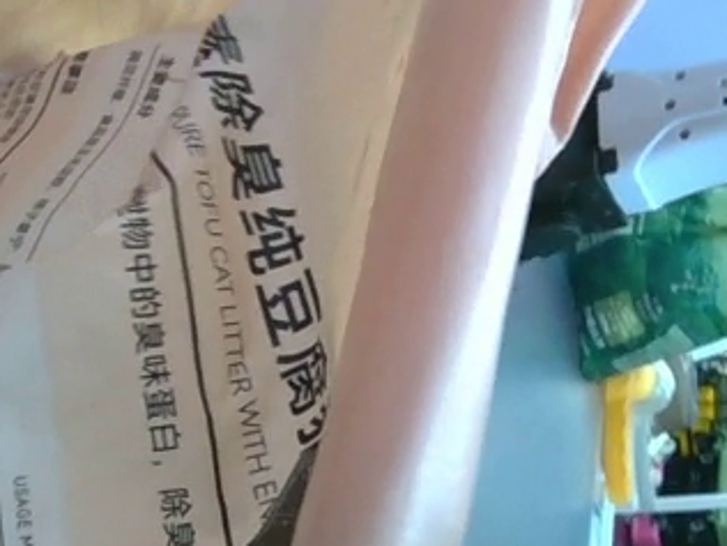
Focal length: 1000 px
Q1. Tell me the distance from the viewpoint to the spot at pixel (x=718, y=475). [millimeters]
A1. 4161 mm

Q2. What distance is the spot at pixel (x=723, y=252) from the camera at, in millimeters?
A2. 918 mm

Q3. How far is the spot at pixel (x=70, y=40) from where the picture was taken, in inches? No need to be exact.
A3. 16 in

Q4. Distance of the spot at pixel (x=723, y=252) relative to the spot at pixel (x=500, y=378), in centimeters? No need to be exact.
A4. 29 cm

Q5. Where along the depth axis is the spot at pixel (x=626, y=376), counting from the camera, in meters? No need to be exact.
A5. 1.04 m

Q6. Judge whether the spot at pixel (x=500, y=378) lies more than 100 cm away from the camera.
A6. no

